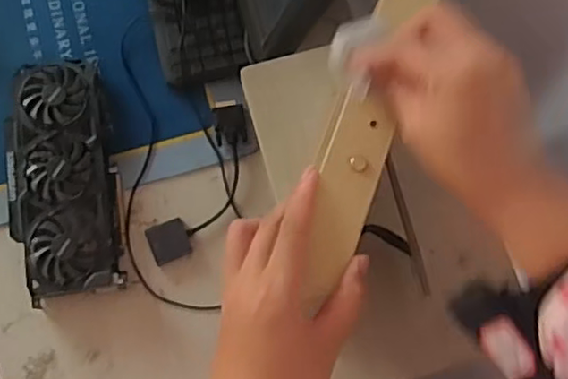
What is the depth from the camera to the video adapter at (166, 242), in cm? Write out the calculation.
Edges: (149, 248), (190, 231)
Physical size across the line of sight ≈ 5.2 cm
Size in pixels = sqrt((190 - 149)^2 + (248 - 231)^2) = 44 px
Focal length ≈ 620 px
Depth = focal length * physical size / size in pixels = 620 * 5.2 / 44 = 73.3 cm
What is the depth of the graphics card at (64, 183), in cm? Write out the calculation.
Edges: (50, 61), (70, 295)
Physical size across the line of sight ≈ 27.6 cm
Size in pixels = sqrt((70 - 50)^2 + (295 - 61)^2) = 235 px
Depth = focal length * physical size / size in pixels = 620 * 27.6 / 235 = 72.8 cm
